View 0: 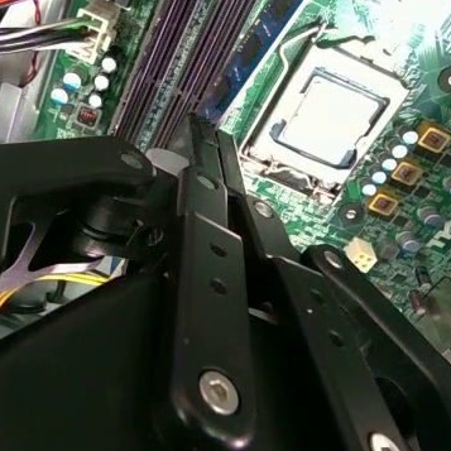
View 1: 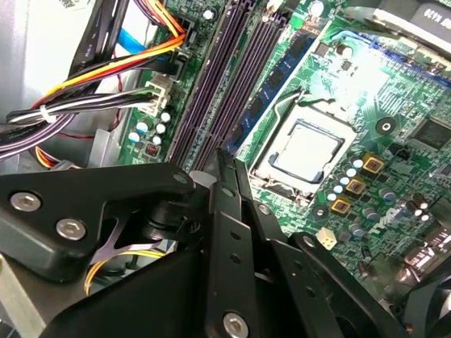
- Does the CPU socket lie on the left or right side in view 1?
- Right
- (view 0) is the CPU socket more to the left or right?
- Right
